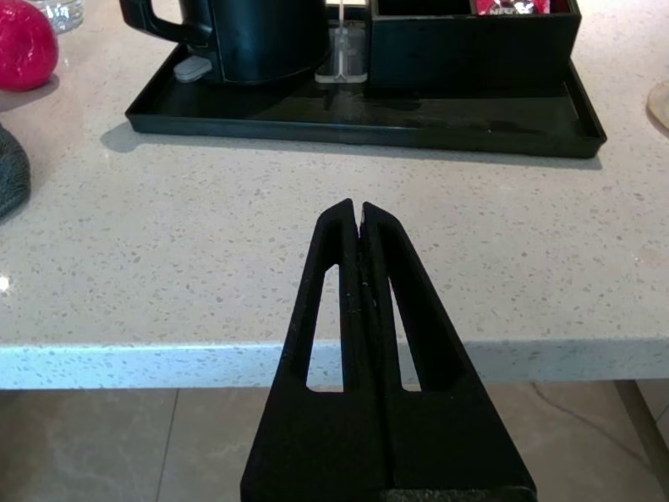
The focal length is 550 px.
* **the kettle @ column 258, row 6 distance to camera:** 44 cm.
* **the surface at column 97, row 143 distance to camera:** 43 cm.
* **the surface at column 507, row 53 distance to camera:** 46 cm.
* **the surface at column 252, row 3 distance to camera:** 44 cm.
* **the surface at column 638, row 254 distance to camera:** 34 cm.
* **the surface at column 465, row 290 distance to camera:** 32 cm.
